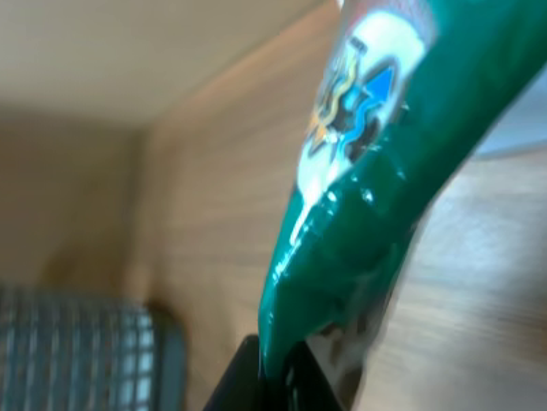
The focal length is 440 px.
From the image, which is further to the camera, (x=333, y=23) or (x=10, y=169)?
(x=10, y=169)

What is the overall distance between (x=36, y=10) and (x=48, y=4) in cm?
2.5

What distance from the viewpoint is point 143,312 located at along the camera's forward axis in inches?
22.96

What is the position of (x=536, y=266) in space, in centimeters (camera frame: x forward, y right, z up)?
(20.6, 12.3, -2.9)

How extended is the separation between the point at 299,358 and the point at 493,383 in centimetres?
18.6

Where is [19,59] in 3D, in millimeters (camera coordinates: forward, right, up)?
(587, -341, 197)

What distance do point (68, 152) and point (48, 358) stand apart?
19.79 inches

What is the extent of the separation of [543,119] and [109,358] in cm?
50.4

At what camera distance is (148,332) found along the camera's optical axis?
22.05 inches

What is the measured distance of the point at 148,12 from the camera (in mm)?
431

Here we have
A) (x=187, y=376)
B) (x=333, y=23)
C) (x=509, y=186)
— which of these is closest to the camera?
(x=509, y=186)

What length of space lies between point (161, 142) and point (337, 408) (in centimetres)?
74.5

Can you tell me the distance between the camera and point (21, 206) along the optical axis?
83.6 cm

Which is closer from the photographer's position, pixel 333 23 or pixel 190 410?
pixel 333 23

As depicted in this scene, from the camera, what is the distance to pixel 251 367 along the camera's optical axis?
7.5cm

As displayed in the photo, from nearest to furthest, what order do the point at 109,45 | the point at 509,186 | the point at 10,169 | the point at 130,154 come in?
the point at 509,186
the point at 109,45
the point at 10,169
the point at 130,154

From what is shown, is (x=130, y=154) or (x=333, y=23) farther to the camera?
(x=130, y=154)

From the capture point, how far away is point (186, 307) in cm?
59.4

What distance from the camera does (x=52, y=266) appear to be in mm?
855

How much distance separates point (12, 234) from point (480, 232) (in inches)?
33.26

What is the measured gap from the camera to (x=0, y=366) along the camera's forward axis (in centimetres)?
46.1

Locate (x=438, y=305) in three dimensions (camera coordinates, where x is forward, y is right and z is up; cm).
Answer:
(25.1, 9.4, -5.6)

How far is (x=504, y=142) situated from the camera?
22.1 centimetres
